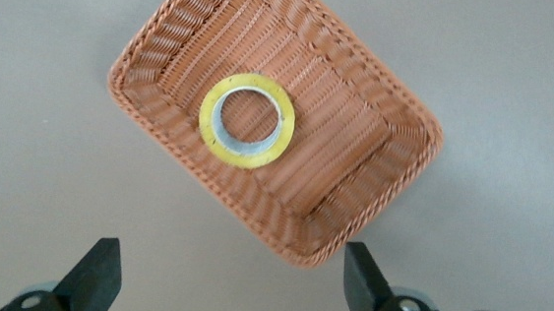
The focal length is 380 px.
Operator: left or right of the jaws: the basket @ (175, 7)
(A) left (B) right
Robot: (A) left
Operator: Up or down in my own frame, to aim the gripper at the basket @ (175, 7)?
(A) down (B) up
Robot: (B) up
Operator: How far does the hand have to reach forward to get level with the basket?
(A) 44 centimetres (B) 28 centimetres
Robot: (B) 28 centimetres
